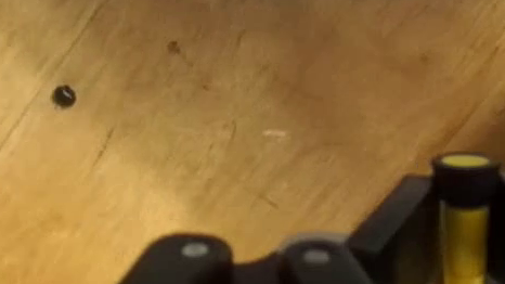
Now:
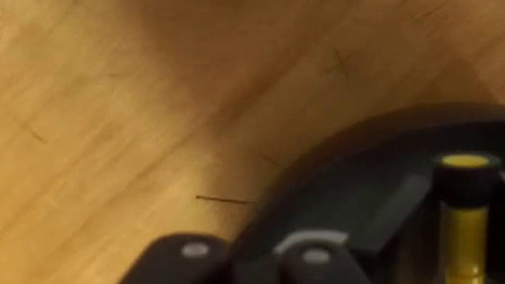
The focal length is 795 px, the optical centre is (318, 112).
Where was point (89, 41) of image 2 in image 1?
[307, 120]
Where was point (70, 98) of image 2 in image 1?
[295, 167]
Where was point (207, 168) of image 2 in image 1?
hidden
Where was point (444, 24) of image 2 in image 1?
out of view
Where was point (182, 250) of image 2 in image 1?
on the gripper
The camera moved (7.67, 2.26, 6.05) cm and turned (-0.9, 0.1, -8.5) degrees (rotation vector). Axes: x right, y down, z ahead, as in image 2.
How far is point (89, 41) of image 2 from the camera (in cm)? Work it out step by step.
Same point in image 1: (307, 120)
Lens distortion: small
With the camera's turn undone = (307, 120) rotated by (0.9, -0.1, 8.5) degrees = (305, 106)
Parallax in x = 305 − 89 = 216 px
Pixels from centre = 305 − 318 = -13 px
Depth = (focal length × move right − pixels from centre × move ahead) / parallax = (795 × 7.67 − (-13) × 6.05) / 216 = (6097.65 − (-78.65)) / 216 = 6176.3 / 216 = 28.6 cm
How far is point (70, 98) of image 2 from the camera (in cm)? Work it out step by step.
Same point in image 1: (295, 167)
Lens distortion: small
With the camera's turn undone = (295, 167) rotated by (0.9, -0.1, 8.5) degrees = (287, 150)
Parallax in x = 287 − 70 = 217 px
Pixels from centre = 287 − 318 = -31 px
Depth = (focal length × move right − pixels from centre × move ahead) / parallax = (795 × 7.67 − (-31) × 6.05) / 217 = (6097.65 − (-187.55)) / 217 = 6285.2 / 217 = 29.0 cm
